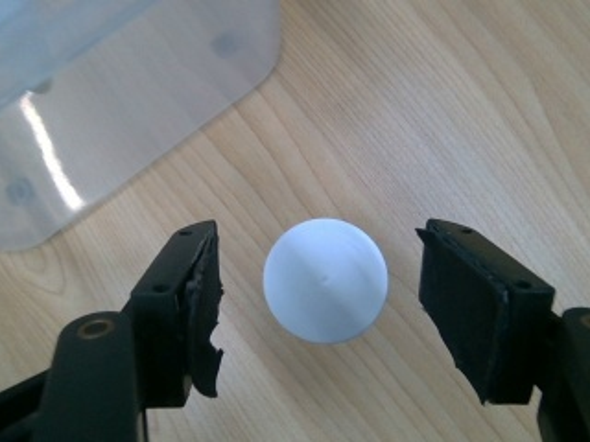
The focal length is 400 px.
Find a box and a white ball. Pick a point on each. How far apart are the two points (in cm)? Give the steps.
Box: pixel (56, 89), depth ≈ 11.2 cm
White ball: pixel (327, 271), depth ≈ 12.9 cm
Gap across the image ≈ 9.5 cm
Depth gap = 12.9 - 11.2 = 1.7 cm
Total distance = √(gap across the image² + depth gap²) = √(9.5² + 1.7²) = 9.7 cm
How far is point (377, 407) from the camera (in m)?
0.173
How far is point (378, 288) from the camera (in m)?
0.128
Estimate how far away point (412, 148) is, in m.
0.187
